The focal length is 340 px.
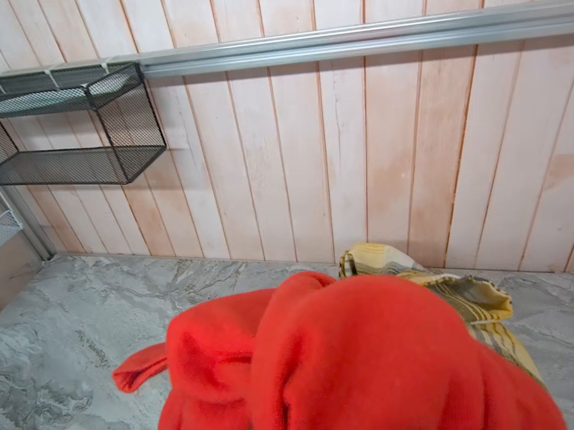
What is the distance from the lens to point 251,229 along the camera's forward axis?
686mm

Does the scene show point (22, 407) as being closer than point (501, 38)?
No

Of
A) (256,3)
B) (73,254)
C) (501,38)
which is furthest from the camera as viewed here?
(73,254)

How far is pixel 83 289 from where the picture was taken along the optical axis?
713mm

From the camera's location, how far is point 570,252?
56.1 cm

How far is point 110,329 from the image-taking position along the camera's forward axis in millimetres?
620

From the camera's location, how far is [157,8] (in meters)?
0.493

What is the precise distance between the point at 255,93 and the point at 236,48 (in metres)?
0.087

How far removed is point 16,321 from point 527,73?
950 millimetres

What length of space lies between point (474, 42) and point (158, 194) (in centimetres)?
58.0

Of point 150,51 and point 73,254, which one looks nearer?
point 150,51

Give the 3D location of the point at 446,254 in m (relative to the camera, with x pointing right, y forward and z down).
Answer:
(0.287, 0.617, 0.067)

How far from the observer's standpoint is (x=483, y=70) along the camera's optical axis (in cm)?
44.8

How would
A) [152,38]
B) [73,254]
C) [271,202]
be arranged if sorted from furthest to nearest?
[73,254] → [271,202] → [152,38]

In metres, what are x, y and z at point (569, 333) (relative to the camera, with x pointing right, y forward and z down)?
(0.399, 0.487, 0.157)

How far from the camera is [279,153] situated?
0.581 metres

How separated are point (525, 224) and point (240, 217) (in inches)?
19.48

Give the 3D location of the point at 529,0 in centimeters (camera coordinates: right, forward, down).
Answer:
(28.1, 39.3, -23.3)

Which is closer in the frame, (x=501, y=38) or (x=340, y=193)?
(x=501, y=38)

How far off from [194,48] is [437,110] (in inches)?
14.07

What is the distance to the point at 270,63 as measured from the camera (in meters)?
0.456

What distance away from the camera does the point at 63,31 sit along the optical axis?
0.540 metres

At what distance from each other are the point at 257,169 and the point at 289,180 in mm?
60
